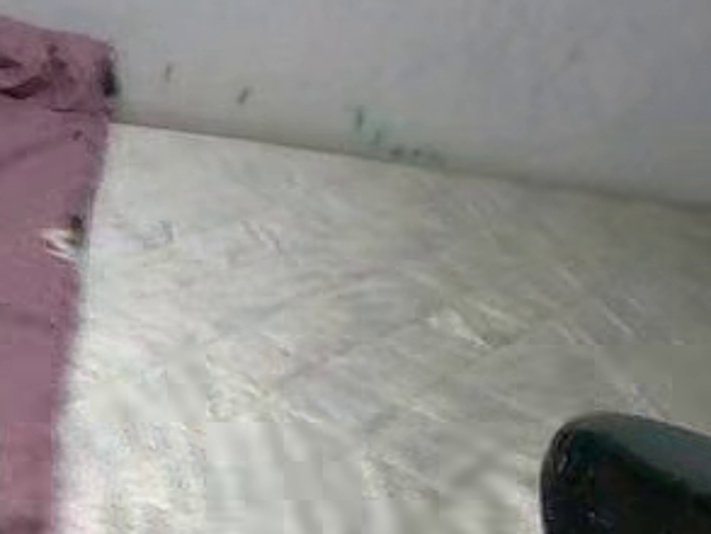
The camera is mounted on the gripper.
What is the distance between the point at (40,256) and the point at (319,375), measured point to point in cm? Answer in a sentence.
It comes to 29.7 centimetres.

What depth would a depth sensor at the camera report for the point at (556,467) in cm? Tell me briefly.
Looks like 10.4 centimetres.

What's the depth of the point at (93,192) in this frame in cm? Tell me briefly.
Maybe 118.2 centimetres.

Of the point at (54,122) and the point at (40,256), which lies nearer to the camera? Answer in a sentence.
The point at (40,256) is closer.

Is the point at (319,375) in excess of 120 centimetres from the lens?
no

dist the point at (556,467) to the point at (93,192) in cm? Tell me briefly.
About 113.5 centimetres.

